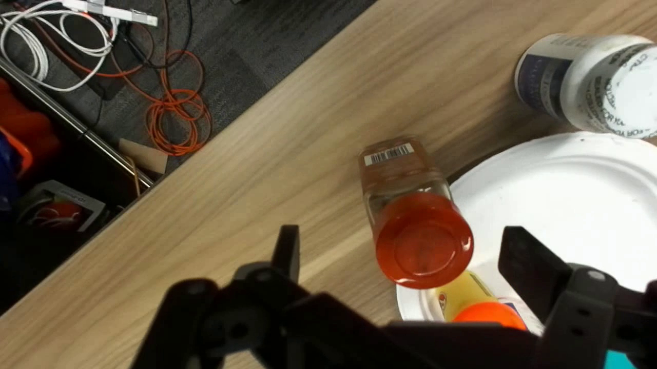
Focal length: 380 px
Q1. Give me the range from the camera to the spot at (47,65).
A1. 1.280 metres

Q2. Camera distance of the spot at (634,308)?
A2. 0.110 metres

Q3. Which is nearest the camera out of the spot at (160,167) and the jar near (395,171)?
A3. the jar near (395,171)

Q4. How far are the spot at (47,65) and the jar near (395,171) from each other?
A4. 1.522 metres

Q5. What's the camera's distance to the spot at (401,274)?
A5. 0.172 metres

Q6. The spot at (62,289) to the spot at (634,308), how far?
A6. 0.378 metres

